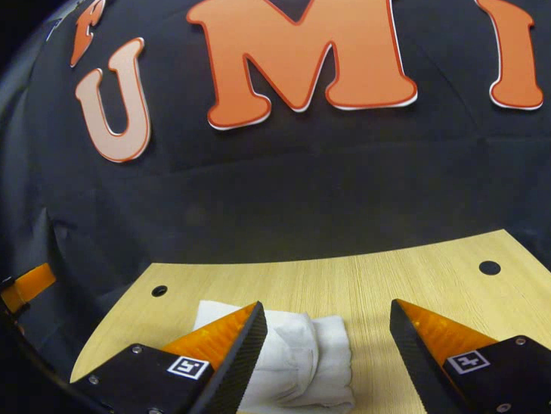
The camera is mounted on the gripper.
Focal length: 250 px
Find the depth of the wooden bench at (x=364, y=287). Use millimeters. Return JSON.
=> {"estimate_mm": 482}
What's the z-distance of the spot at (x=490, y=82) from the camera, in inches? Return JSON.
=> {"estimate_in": 10.4}
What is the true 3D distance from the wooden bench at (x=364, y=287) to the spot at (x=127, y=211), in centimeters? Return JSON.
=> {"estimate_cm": 65.8}
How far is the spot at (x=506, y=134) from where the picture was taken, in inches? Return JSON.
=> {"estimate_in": 12.5}
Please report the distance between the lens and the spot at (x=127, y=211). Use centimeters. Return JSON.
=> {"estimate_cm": 60.2}
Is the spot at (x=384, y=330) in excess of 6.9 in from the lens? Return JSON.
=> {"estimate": true}
